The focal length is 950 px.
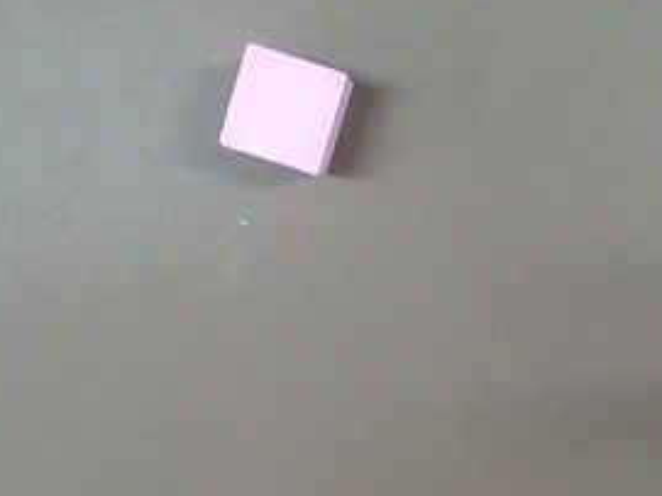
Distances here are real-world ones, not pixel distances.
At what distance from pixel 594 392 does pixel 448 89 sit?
21.8 centimetres

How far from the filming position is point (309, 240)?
0.618 metres

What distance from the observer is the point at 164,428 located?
2.079 ft

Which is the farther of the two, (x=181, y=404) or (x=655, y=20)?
(x=181, y=404)

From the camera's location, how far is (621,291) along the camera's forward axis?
1.980ft

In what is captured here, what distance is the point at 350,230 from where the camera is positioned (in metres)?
0.616

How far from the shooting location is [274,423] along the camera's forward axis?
24.70 inches

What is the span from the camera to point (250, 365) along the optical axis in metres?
0.627

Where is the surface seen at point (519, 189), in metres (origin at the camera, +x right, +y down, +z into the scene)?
(0.120, -0.037, 0.605)

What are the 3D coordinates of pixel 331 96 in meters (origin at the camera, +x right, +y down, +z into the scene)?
(0.001, -0.085, 0.547)

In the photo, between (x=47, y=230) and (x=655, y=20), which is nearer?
(x=655, y=20)

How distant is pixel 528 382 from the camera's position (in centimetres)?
61.2

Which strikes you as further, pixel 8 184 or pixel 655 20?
pixel 8 184

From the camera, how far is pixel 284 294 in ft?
2.040

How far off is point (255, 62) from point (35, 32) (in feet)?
0.549

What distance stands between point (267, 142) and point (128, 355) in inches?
7.18

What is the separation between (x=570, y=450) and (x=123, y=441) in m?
0.299

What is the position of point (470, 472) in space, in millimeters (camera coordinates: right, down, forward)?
(93, 150, 619)

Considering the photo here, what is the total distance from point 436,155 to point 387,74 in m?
0.059

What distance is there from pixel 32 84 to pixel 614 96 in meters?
0.370

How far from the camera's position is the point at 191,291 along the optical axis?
627 mm
